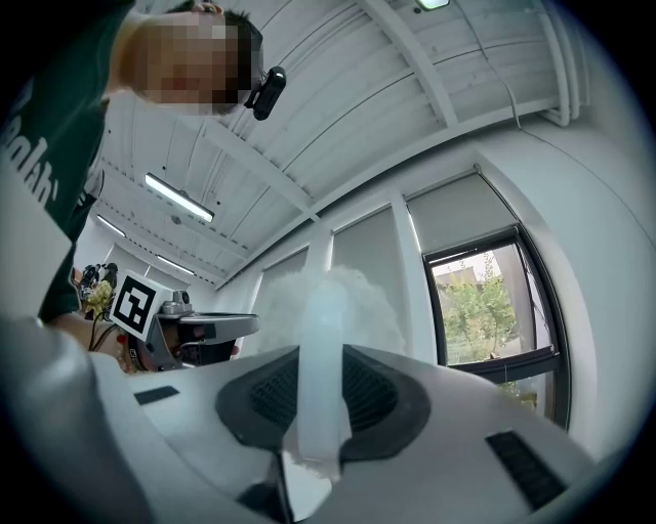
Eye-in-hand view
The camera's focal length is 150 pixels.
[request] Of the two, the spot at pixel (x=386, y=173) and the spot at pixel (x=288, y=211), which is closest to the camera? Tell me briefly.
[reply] Closer: the spot at pixel (x=386, y=173)
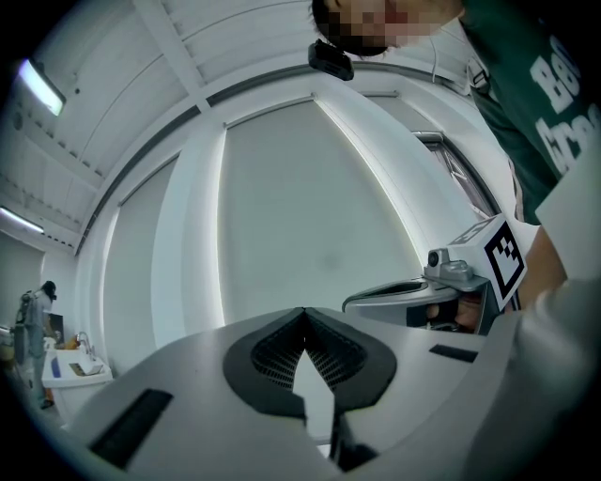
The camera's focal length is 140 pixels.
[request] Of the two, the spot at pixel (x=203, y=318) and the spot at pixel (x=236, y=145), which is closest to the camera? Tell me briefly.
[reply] Closer: the spot at pixel (x=203, y=318)
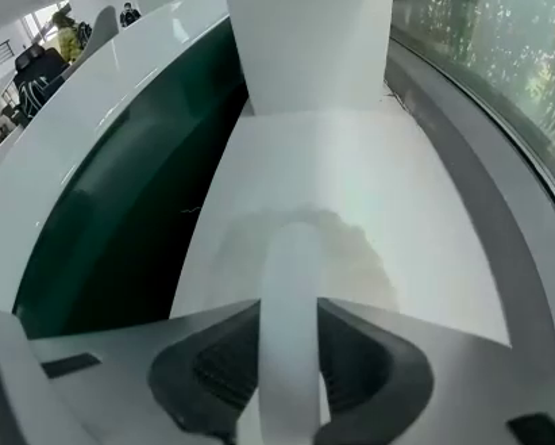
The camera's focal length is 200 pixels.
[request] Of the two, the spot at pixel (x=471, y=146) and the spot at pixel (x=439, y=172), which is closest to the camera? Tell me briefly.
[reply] Closer: the spot at pixel (x=471, y=146)
